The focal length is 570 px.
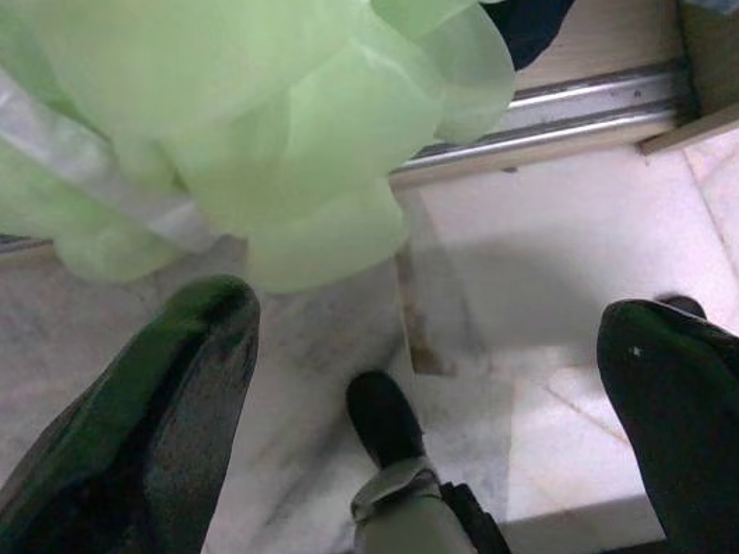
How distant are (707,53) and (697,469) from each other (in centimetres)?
58.9

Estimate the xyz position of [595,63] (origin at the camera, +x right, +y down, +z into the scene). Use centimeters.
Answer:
(22.9, -21.7, 56.7)

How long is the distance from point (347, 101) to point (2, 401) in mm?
648

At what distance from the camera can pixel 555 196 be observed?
64.7cm

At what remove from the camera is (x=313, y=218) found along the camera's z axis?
286 millimetres

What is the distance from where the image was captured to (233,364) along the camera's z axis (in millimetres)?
90

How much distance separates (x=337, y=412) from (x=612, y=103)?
17.67 inches

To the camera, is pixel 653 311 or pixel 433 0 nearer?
pixel 653 311

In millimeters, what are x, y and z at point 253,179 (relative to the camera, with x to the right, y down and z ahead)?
(-48, -40, 237)

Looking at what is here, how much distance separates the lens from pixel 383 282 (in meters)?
0.654

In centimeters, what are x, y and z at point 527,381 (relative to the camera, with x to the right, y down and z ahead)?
(18.3, 12.2, 65.5)

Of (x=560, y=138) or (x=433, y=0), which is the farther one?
(x=560, y=138)

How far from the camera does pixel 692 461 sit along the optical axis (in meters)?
0.074

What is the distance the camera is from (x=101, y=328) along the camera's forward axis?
2.176ft

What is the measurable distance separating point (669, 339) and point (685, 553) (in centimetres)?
3.0

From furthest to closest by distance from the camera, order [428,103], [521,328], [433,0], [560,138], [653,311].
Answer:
[521,328] → [560,138] → [428,103] → [433,0] → [653,311]

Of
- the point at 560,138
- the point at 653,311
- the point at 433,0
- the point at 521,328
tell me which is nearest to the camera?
the point at 653,311

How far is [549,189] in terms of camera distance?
0.646 m

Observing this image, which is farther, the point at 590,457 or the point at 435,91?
the point at 590,457

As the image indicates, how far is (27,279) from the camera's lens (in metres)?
0.655

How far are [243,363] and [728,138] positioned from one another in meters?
0.718

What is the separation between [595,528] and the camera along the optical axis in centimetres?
66.1

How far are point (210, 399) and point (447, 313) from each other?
0.586m
